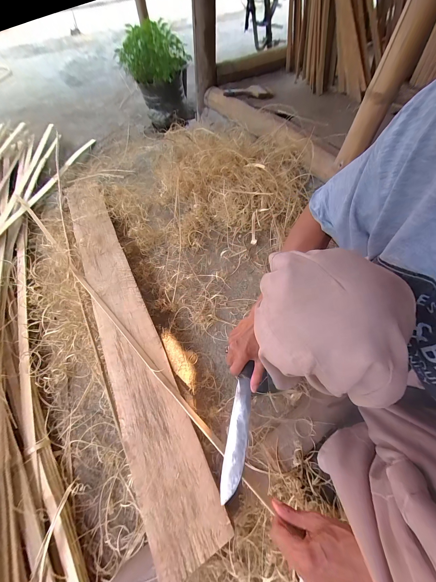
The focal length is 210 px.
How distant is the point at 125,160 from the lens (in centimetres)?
102.0

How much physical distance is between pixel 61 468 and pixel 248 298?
1.957ft

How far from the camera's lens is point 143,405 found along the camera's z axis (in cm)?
43.0

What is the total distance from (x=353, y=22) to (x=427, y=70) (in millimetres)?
349

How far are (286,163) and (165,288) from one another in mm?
606

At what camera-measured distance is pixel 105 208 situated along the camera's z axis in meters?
0.729

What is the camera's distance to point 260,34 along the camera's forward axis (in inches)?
39.46

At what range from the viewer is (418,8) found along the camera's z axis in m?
0.412

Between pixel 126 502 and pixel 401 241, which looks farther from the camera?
pixel 126 502

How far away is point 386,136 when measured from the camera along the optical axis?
213 mm

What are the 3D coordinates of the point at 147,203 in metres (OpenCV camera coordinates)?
(-0.280, -0.348, 0.842)

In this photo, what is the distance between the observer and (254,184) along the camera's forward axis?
73.0cm

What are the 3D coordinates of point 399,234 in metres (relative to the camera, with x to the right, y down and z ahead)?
(0.186, -0.058, 0.217)

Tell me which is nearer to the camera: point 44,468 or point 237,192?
point 44,468

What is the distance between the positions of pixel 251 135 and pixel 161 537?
1.103 m

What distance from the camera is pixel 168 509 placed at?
0.347m

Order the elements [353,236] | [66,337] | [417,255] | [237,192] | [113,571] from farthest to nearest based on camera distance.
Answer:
[237,192], [66,337], [113,571], [353,236], [417,255]

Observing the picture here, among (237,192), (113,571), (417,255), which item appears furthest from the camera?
(237,192)

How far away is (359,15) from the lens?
2.696 ft

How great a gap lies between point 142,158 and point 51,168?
40.9 centimetres

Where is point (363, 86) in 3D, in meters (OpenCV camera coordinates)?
(0.575, -0.806, 0.836)

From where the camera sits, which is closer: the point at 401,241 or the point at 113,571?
the point at 401,241

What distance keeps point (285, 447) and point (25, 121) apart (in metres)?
1.951
